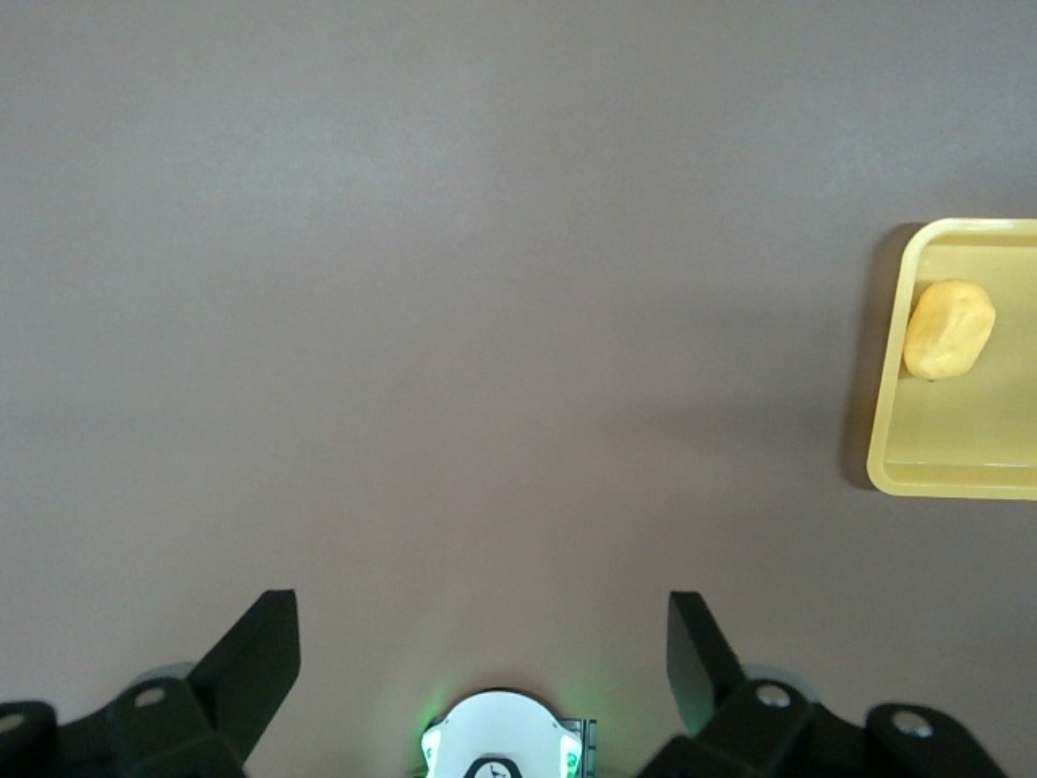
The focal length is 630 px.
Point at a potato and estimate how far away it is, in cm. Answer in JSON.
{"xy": [951, 320], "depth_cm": 52.9}
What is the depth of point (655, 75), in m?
0.527
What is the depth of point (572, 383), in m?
0.600
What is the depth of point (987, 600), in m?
0.628
